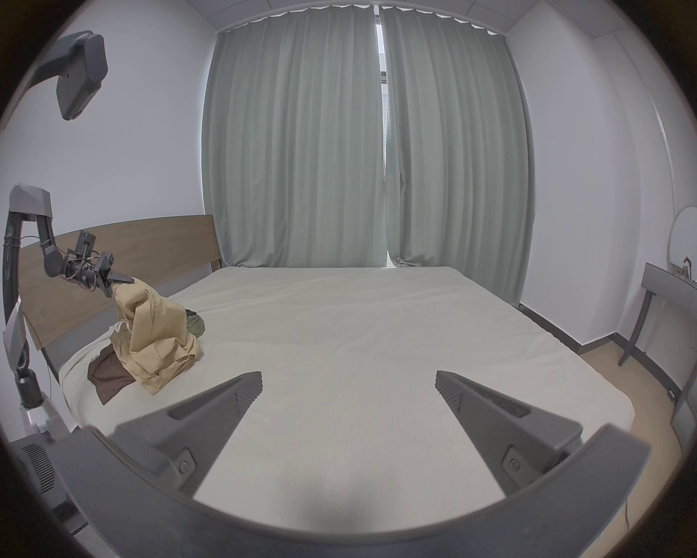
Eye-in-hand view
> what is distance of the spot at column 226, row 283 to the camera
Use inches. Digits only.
43.2
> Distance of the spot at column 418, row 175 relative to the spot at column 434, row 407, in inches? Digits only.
54.0
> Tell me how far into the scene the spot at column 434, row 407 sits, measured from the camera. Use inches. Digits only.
12.9
